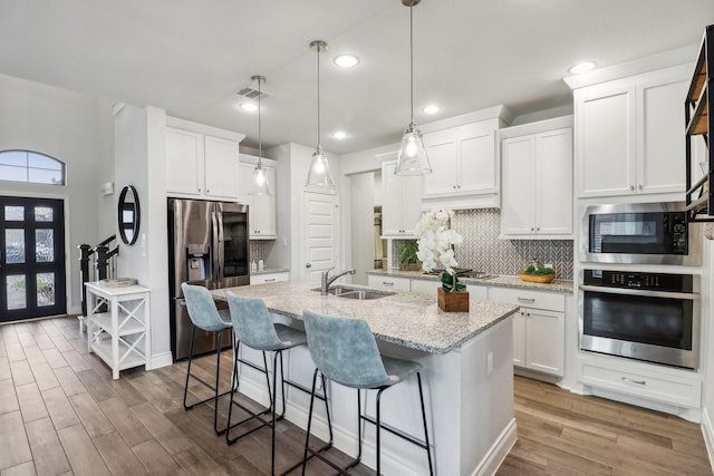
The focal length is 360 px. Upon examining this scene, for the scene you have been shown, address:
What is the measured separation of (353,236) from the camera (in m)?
6.12

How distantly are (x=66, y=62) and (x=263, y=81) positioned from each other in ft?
4.71

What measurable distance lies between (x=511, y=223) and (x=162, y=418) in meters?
3.53

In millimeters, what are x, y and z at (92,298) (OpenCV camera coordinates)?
(-3076, 699, 4137)

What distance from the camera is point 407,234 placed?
4.54 meters

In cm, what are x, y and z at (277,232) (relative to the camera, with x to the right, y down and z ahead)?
(-118, -8, 529)

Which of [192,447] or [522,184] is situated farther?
[522,184]

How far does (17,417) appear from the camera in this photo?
2.70 m

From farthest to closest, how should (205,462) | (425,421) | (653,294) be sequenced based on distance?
(653,294)
(205,462)
(425,421)

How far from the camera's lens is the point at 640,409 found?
274 cm

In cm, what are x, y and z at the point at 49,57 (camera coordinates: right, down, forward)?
(-223, -131, 259)

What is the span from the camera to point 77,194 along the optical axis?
6.32 meters

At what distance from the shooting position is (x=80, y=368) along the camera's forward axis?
3.68 m

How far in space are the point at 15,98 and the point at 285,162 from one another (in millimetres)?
4626

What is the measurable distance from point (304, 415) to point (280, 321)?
703mm

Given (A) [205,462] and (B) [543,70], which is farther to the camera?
(B) [543,70]

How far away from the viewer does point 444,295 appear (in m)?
2.13

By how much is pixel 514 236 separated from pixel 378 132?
210 centimetres

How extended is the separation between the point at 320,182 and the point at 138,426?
86.6 inches

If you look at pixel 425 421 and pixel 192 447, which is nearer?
pixel 425 421

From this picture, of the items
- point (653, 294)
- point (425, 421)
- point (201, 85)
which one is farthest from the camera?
point (201, 85)

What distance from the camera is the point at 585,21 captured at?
87.2 inches

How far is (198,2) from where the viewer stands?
6.62ft
